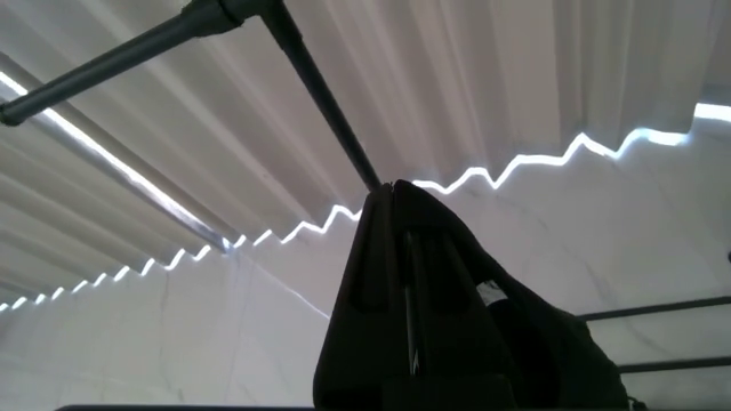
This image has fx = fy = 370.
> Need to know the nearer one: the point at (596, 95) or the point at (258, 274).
The point at (596, 95)
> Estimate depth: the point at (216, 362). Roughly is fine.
~5 ft
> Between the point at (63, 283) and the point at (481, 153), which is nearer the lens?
The point at (481, 153)
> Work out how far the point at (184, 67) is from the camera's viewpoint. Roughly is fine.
~3 ft
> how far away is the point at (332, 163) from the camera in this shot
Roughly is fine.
~4 ft
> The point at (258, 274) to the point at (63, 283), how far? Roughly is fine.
~4 ft
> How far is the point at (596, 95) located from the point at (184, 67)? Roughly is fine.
~4 ft
